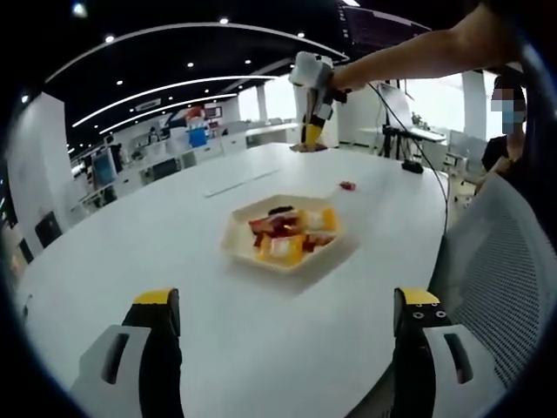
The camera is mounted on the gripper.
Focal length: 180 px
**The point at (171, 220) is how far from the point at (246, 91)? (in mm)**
6384 millimetres

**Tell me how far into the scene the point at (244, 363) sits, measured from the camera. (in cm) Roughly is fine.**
14 centimetres

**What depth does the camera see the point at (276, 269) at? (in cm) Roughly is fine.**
24 centimetres

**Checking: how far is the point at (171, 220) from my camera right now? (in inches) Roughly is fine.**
17 inches

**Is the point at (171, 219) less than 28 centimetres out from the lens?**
No

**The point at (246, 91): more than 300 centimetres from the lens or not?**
Yes

